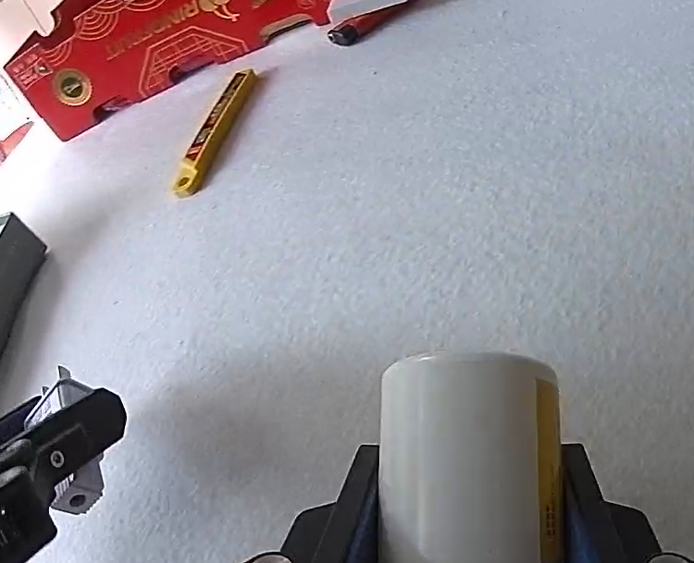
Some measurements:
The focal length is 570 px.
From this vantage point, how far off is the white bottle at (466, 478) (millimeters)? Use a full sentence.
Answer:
The depth of the white bottle at (466, 478) is 85 millimeters.
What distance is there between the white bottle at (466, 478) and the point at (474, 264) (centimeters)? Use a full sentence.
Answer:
The distance from the white bottle at (466, 478) to the point at (474, 264) is 11.8 centimeters.
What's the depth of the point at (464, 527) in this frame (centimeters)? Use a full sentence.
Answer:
Seen from the camera, the point at (464, 527) lies at a depth of 8.3 centimeters.
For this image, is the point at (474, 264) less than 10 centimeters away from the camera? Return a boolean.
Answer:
false
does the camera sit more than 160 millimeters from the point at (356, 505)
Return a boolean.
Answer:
false
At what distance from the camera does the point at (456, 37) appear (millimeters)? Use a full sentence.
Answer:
The depth of the point at (456, 37) is 288 millimeters.
